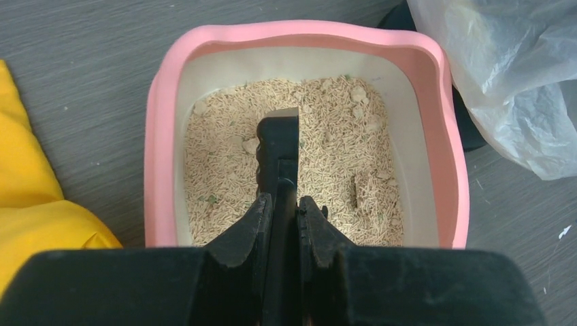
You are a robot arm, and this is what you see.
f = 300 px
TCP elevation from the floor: 20.4 cm
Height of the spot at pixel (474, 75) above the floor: 17.5 cm
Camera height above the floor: 35.3 cm
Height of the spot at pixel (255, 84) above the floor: 2.1 cm
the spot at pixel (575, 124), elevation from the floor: 18.6 cm
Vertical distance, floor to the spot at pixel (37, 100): 0.0 cm
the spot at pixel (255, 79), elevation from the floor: 2.3 cm
